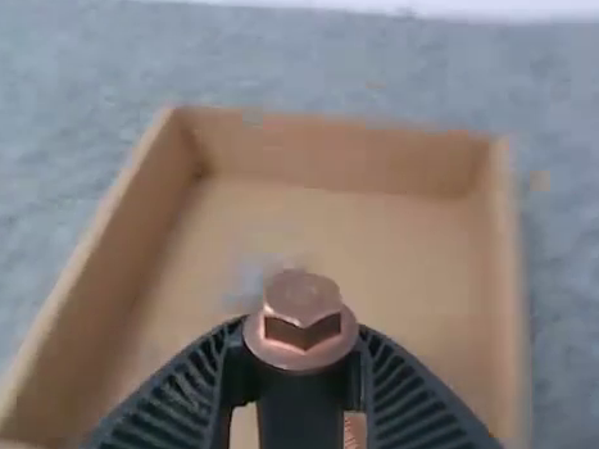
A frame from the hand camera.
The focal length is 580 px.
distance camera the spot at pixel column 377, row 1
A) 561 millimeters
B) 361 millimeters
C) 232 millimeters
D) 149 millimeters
B) 361 millimeters
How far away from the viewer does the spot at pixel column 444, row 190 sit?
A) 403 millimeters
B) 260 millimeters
B) 260 millimeters
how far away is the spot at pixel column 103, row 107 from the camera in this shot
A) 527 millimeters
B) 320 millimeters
B) 320 millimeters
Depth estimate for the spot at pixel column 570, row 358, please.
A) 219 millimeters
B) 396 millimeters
A) 219 millimeters
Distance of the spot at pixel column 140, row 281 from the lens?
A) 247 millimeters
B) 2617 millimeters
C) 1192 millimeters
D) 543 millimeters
A) 247 millimeters
